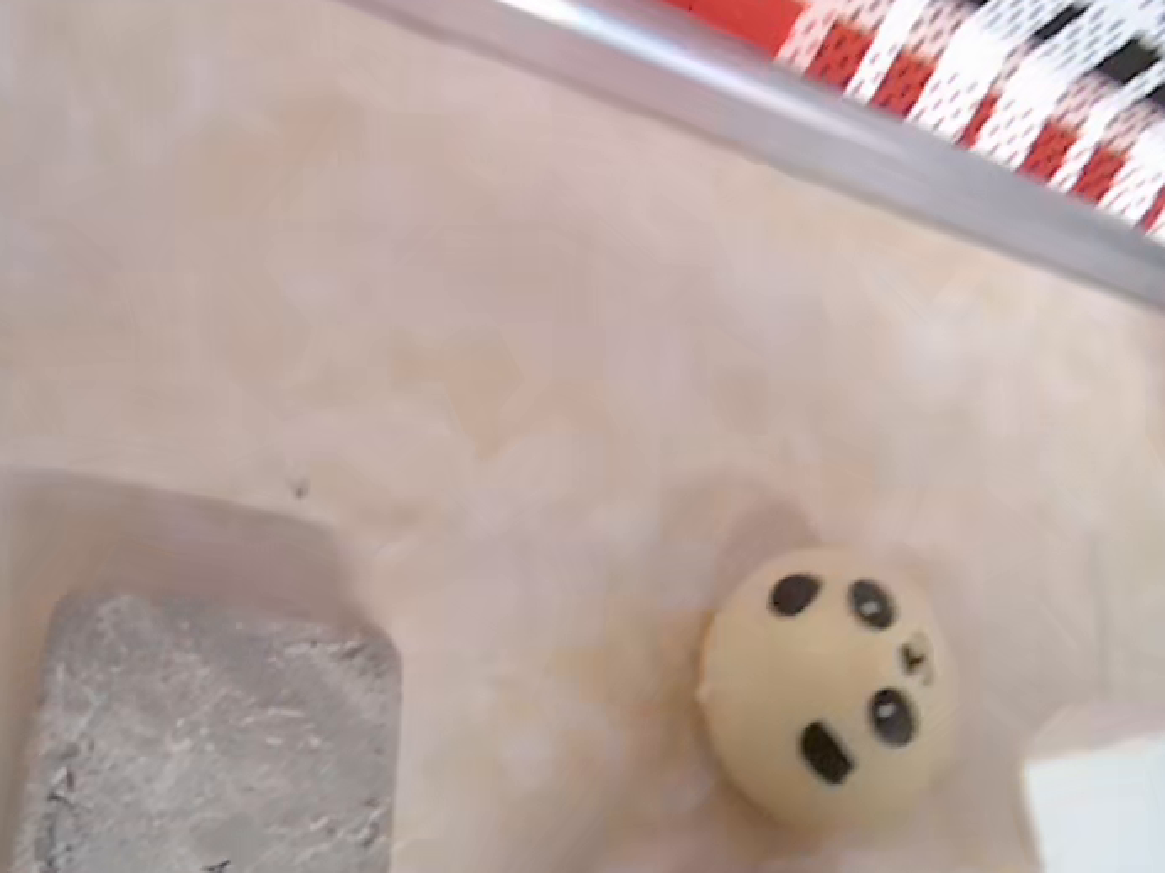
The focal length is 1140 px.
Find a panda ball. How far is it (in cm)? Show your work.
Position in the image: (827, 677)
Edge pixels: (708, 731), (942, 650)
Size in the image = sqrt((942 - 708)^2 + (731 - 650)^2) = 248 px
True size: about 6.0 cm
Distance from the camera = focal length * true size / size in the image = 1140 * 6.0 / 248 = 27.6 cm
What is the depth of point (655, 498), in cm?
31.0
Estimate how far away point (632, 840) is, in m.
0.280
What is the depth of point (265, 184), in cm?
27.6
